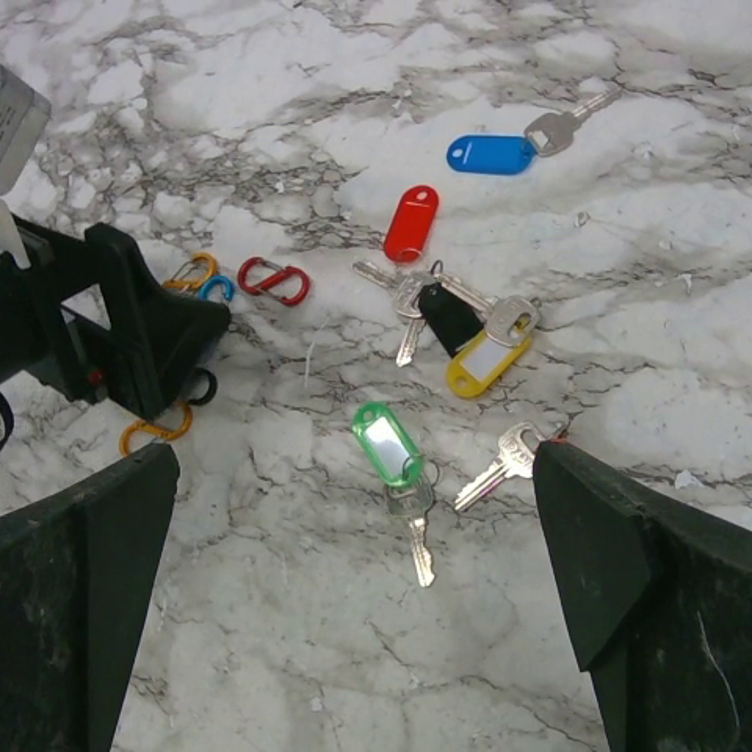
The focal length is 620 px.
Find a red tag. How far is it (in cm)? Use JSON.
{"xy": [408, 231], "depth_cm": 33.3}
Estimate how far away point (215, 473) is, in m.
0.341
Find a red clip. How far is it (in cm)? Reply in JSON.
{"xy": [282, 273], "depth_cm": 35.8}
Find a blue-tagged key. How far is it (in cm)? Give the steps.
Location: (489, 155)
Opposite edges: (447, 155), (535, 155)
Span in the image = 535 − 447 = 88 px
Actual span ≈ 4.8 cm
Depth = focal length × actual span ÷ span in the image = 620 × 4.8 ÷ 88 = 33.8 cm
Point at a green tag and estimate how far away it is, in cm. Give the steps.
Location: (381, 434)
Opposite edges: (363, 407), (411, 482)
Span in the image = √((411 − 363)² + (482 − 407)²) = 89 px
Actual span ≈ 4.7 cm
Depth = focal length × actual span ÷ span in the image = 620 × 4.7 ÷ 89 = 32.7 cm
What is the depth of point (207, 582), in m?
0.325
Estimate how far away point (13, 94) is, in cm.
21.8
